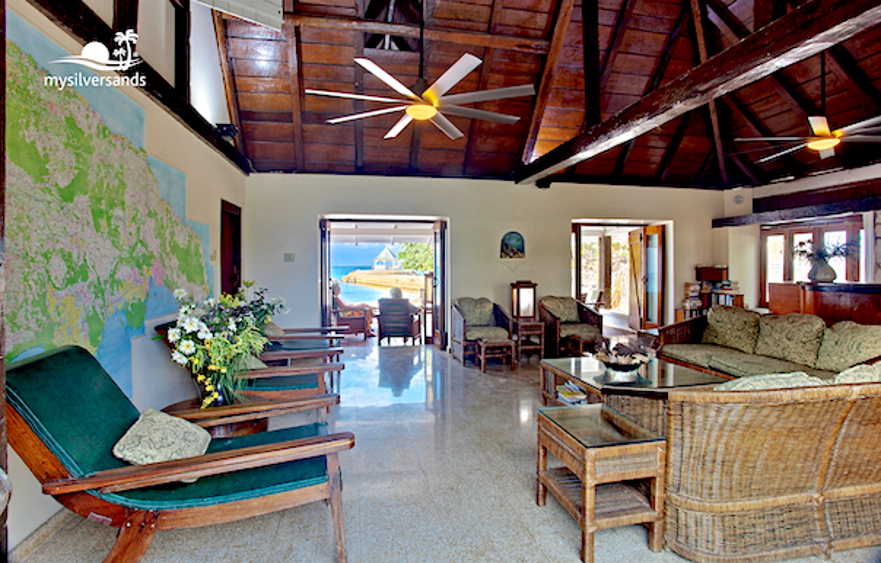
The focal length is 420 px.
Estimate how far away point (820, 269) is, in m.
5.30
